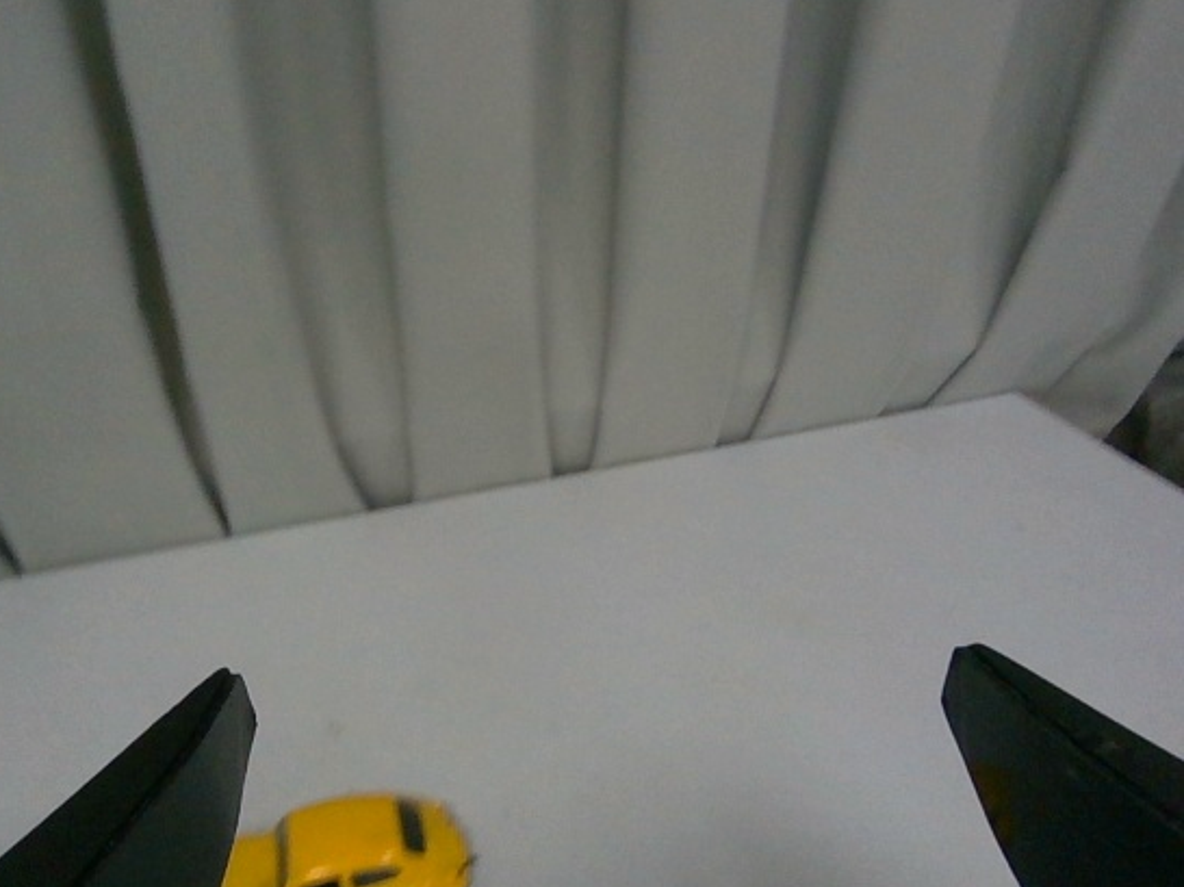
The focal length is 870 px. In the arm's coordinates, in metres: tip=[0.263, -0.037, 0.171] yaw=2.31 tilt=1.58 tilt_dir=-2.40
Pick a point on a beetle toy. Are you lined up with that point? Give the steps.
Beetle toy: pixel (341, 881)
Going straight down, the gripper lands: below the picture
Error right in the picture ≈ -0.078 m
Error up in the picture ≈ 0.131 m
Picture right, in the arm's axes = (cos(yaw), sin(yaw)) = (cos(2.31), sin(2.31)) = (-0.674, 0.739)
Picture up, in the arm's axes = (-sin(yaw), cos(yaw)) = (-0.739, -0.674)
Move = error right × picture right + error up × picture up = -0.078 × (-0.674, 0.739) + 0.131 × (-0.739, -0.674) = (-0.044, -0.146) m
New position = tip + move = (0.263, -0.037) + (-0.044, -0.146) = (0.219, -0.183) m
Distance to move = √((-0.044)² + (-0.146)²) = 0.152 m
Lined up (within 0.02 m)? 0.152 ≥ 0.02, so no
